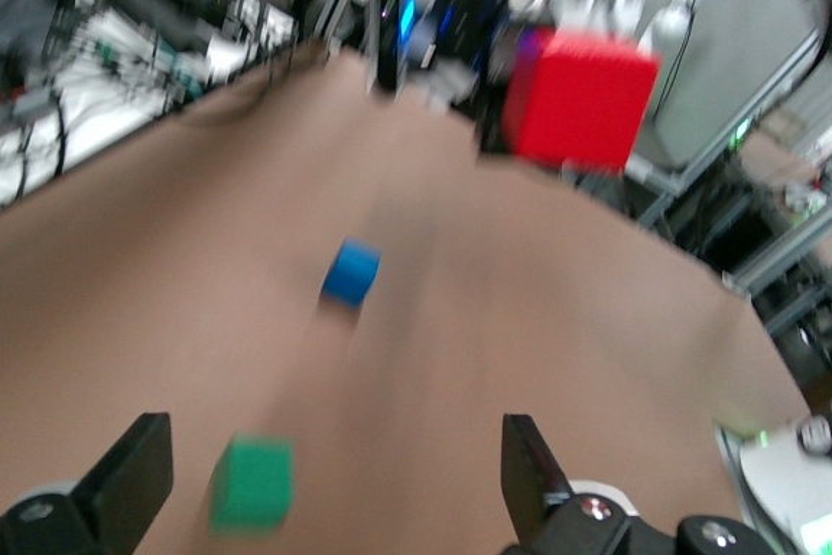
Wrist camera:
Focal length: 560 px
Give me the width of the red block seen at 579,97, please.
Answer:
Around 6.9 cm, I'd say.
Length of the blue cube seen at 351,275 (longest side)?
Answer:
7.1 cm or so.
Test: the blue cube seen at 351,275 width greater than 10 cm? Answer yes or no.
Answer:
no
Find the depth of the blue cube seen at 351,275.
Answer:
Somewhere near 64.7 cm.
